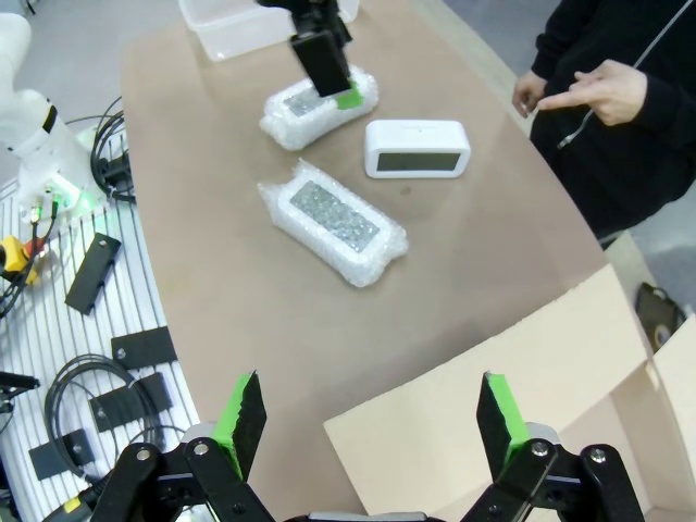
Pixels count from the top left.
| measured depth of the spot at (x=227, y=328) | 18.0 in |
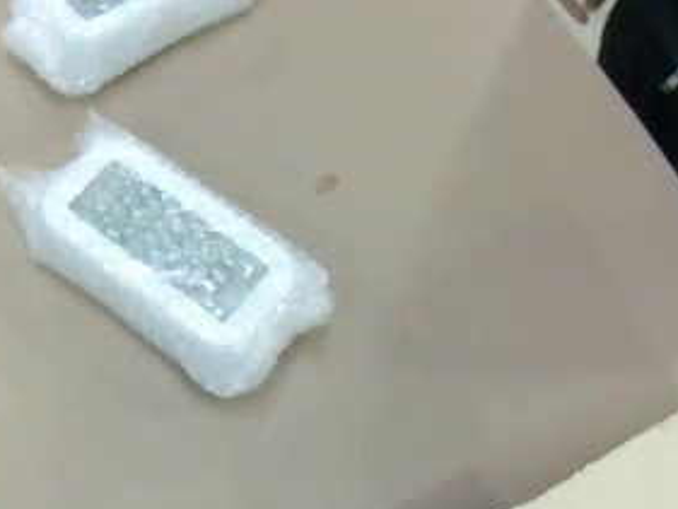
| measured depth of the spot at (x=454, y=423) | 19.1 in |
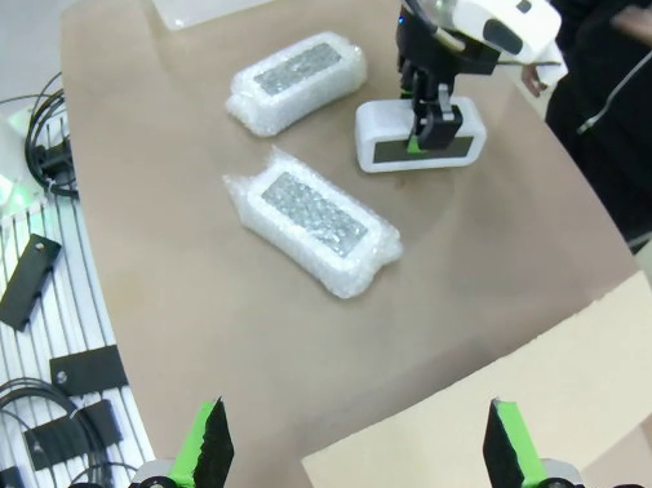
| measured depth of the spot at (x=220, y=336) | 18.1 in |
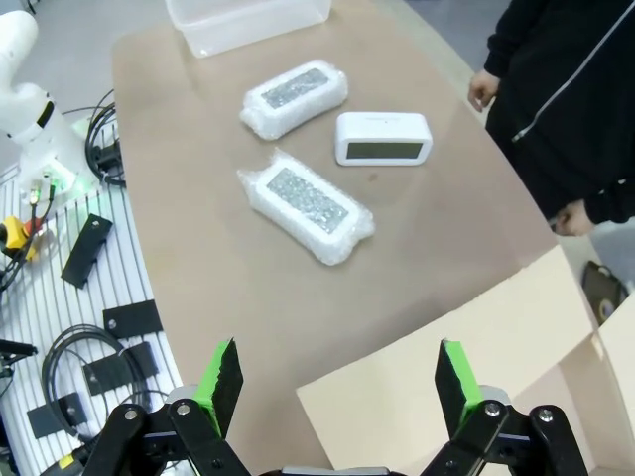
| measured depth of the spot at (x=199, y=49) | 23.0 in |
